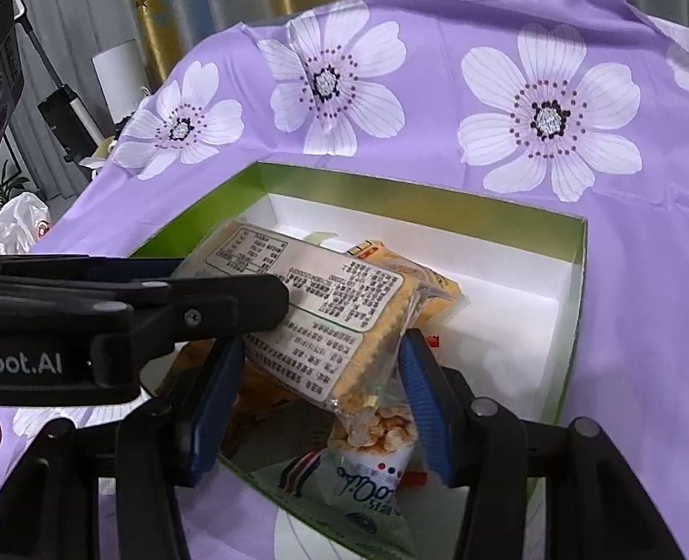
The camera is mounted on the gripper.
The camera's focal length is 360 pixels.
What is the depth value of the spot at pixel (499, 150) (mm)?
373 millimetres
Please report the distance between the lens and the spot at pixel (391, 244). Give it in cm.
27.2 centimetres
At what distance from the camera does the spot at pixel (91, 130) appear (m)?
1.011 metres
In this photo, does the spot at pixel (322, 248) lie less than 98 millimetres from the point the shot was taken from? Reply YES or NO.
NO
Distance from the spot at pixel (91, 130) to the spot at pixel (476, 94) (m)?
1.308 metres
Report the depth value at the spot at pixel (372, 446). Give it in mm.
126 millimetres
